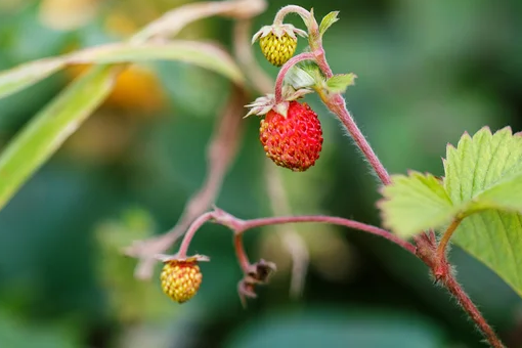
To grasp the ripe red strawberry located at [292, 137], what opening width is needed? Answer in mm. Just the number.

13

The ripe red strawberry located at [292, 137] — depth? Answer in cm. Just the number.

20.4

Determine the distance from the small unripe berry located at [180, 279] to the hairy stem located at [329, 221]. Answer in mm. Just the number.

32

